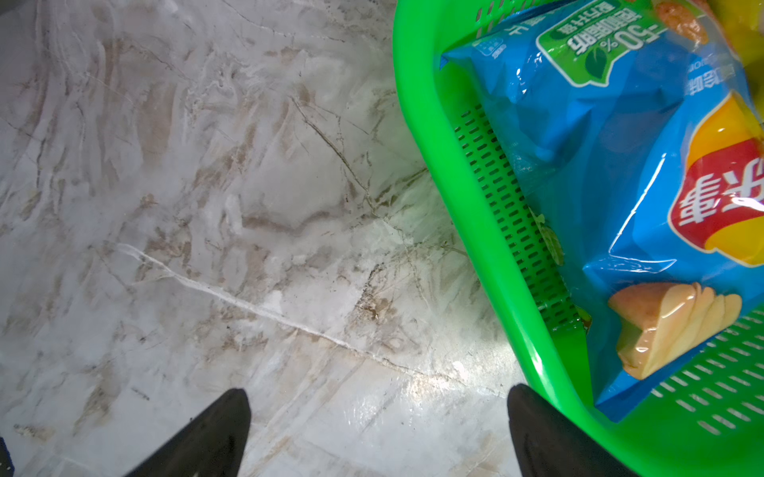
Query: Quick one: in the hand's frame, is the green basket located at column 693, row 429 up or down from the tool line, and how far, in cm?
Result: The gripper's vertical error to the green basket located at column 693, row 429, expressed in its own frame, is 4.7 cm down.
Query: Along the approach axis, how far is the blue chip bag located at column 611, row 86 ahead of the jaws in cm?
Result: The blue chip bag located at column 611, row 86 is 7.7 cm ahead.
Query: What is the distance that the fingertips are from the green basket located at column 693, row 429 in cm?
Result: I estimate 16.4 cm.
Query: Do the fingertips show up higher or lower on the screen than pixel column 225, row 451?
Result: In the picture, the fingertips appear higher than pixel column 225, row 451.
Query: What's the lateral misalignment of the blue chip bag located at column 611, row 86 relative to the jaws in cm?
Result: It's 10.7 cm right.
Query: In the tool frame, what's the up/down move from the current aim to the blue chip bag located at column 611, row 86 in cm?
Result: Around 9.3 cm up, I think.
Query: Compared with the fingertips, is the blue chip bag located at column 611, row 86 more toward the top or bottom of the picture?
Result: The blue chip bag located at column 611, row 86 is closer to the top edge than the fingertips.
